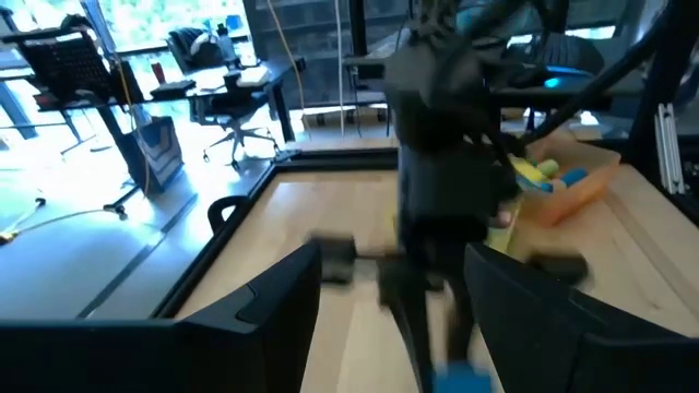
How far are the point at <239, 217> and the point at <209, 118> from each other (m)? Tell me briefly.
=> Estimated: 2.57 meters.
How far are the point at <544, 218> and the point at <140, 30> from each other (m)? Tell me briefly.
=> Estimated: 3.99 meters.
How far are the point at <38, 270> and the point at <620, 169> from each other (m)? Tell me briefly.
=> Estimated: 2.81 meters.
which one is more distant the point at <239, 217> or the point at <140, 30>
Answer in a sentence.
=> The more distant is the point at <140, 30>.
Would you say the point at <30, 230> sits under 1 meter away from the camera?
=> no
